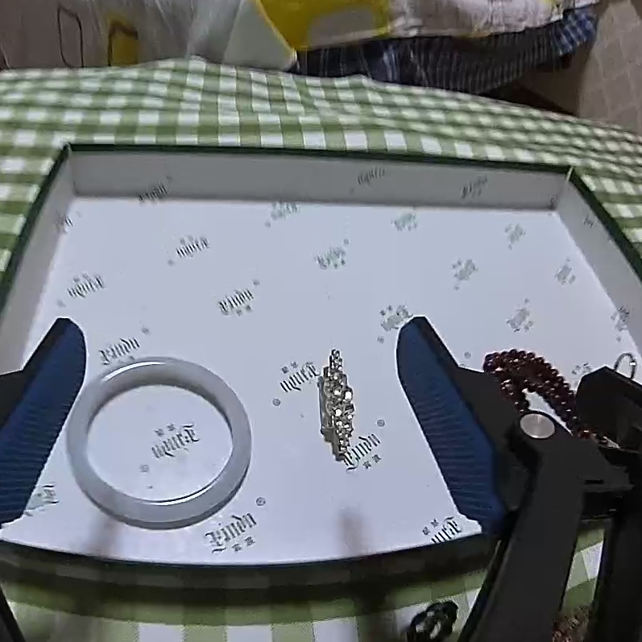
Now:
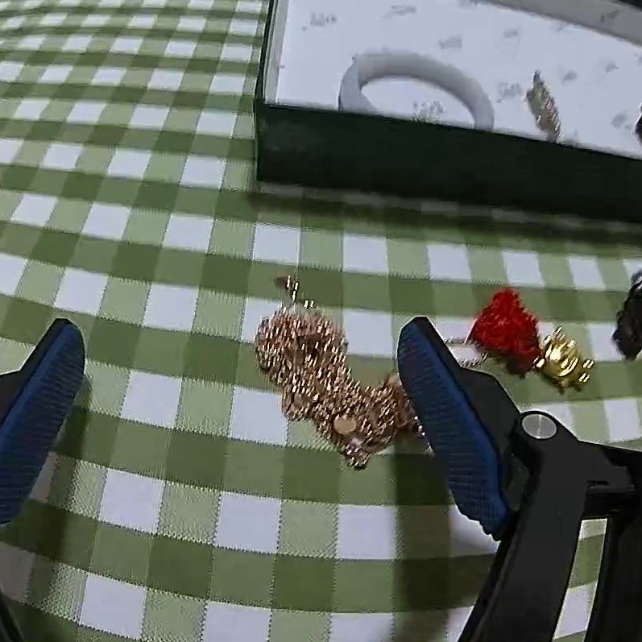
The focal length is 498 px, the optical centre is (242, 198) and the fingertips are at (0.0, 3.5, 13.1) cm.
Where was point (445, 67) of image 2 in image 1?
[203, 372]
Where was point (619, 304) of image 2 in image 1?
out of view
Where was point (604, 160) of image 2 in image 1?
[348, 563]
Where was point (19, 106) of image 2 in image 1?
out of view
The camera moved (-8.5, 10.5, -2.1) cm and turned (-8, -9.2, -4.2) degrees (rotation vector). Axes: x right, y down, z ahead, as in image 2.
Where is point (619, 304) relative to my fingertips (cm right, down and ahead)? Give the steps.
Match in image 1: out of view, so can't triangulate
Depth ≈ 13.8 cm
Right of the camera ≈ 13.6 cm
Down from the camera ≈ 3.8 cm
Offset = (right, down, depth) - fingertips = (13.6, 3.8, 13.8) - (0.0, 3.5, 13.1) = (13.6, 0.3, 0.7) cm
Is that point where the fingertips would close? no
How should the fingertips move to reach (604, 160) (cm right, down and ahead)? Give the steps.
Match in image 1: (348, 563)
Lens distortion: too large to triangulate
Depth ≈ 14.2 cm
Right of the camera ≈ 12.9 cm
Down from the camera ≈ -1.3 cm
Offset = (right, down, depth) - fingertips = (12.9, -1.3, 14.2) - (0.0, 3.5, 13.1) = (12.9, -4.8, 1.1) cm
Is that point where the fingertips would close? no
